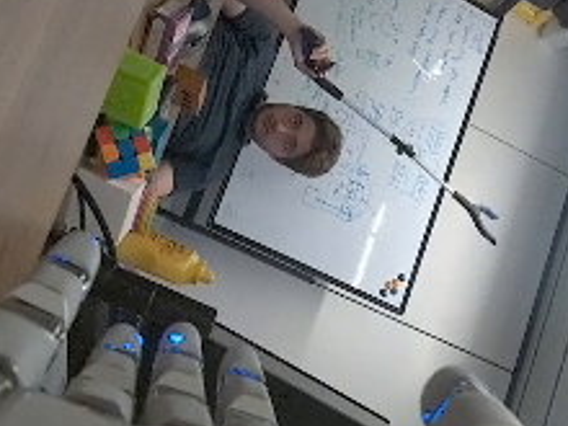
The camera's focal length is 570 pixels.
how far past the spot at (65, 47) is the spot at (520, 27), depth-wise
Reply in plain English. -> About 7.1 feet.
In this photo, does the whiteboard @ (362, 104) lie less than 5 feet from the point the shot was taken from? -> nope
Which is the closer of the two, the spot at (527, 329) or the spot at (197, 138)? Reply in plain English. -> Closer: the spot at (197, 138)
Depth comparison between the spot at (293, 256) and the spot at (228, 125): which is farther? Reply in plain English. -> The spot at (293, 256) is the more distant one.
